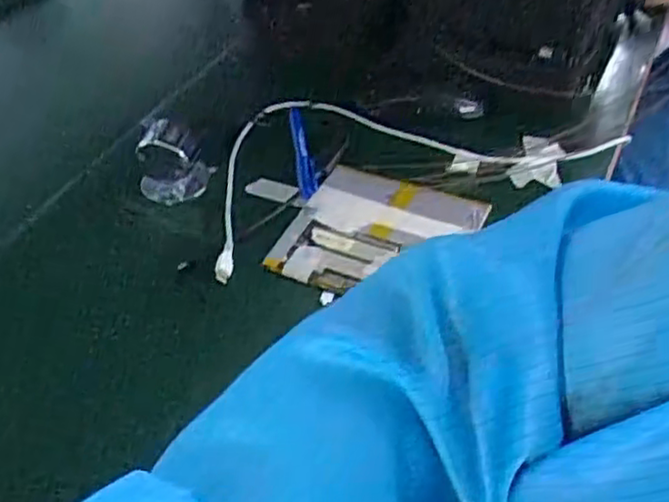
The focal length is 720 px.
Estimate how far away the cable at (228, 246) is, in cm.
59.9
